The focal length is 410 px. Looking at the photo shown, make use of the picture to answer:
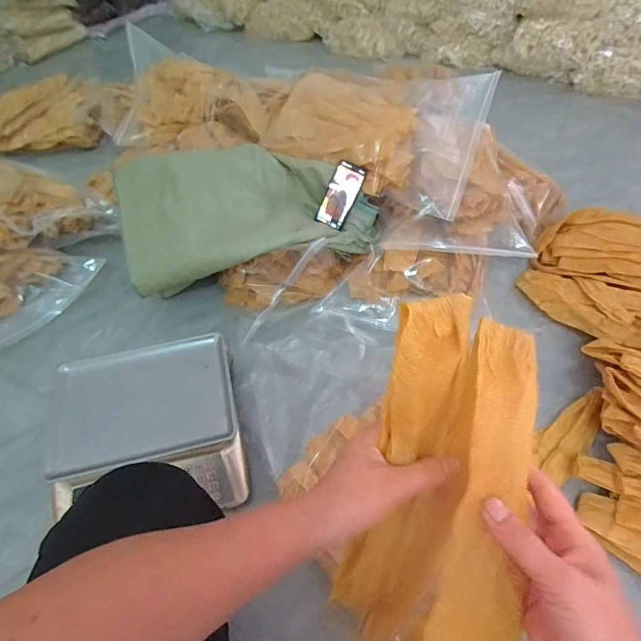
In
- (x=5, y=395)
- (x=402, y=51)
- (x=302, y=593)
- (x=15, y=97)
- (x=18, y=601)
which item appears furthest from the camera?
(x=402, y=51)

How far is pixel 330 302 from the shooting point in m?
0.98

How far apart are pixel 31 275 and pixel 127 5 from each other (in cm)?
196.7

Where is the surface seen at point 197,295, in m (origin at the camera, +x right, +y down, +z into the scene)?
(-0.327, -0.067, 1.081)

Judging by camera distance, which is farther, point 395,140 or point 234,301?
point 234,301

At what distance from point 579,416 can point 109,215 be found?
1.26 m

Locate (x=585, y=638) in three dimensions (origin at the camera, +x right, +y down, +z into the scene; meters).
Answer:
(0.148, 0.178, 0.227)

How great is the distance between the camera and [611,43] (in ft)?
5.12

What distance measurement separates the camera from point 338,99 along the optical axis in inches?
40.35

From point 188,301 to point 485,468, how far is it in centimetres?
93.7

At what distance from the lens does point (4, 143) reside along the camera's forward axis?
1.42 m

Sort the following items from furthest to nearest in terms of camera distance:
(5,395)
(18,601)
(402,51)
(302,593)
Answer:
(402,51)
(5,395)
(302,593)
(18,601)

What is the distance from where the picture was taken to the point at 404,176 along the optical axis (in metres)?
1.00

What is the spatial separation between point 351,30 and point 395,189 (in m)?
1.32

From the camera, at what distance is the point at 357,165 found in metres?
0.98

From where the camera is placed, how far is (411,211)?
1009 millimetres

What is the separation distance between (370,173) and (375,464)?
81.4cm

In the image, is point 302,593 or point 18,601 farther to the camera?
point 302,593

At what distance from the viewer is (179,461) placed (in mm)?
739

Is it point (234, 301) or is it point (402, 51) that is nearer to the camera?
point (234, 301)

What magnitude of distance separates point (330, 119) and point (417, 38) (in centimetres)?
121.3

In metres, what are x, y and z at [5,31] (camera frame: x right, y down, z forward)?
(-1.285, -1.179, 1.655)

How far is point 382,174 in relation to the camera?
38.40 inches
